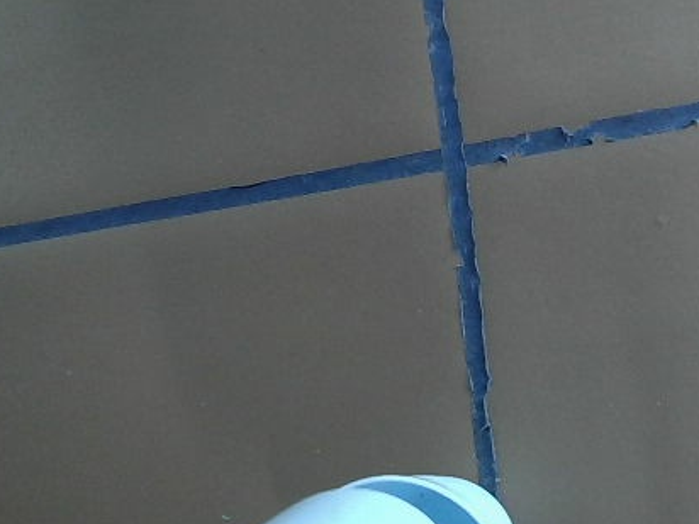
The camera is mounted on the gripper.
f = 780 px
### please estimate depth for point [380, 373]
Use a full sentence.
From the lens, point [380, 373] is about 33.8 cm away.

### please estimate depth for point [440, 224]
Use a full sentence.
From the lens, point [440, 224] is about 33.8 cm away.

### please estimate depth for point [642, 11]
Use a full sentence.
From the lens, point [642, 11] is about 32.2 cm away.

